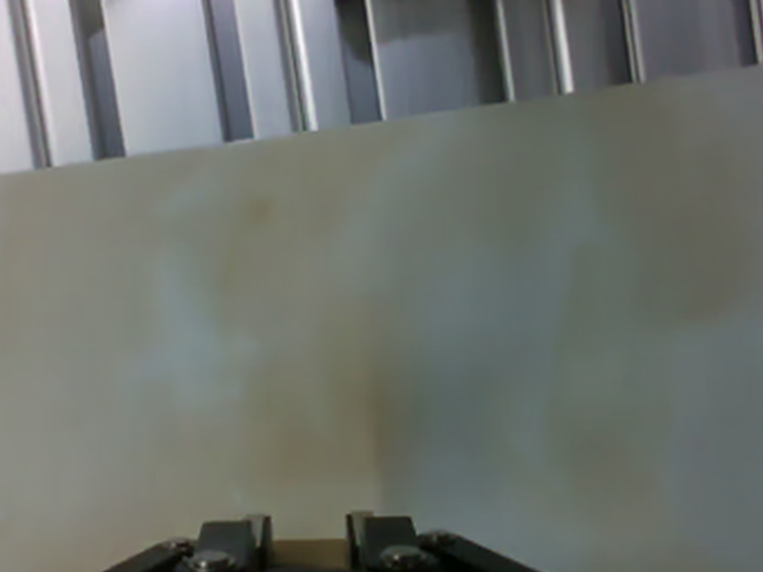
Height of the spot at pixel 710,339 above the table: 0 mm
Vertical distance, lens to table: 303 mm
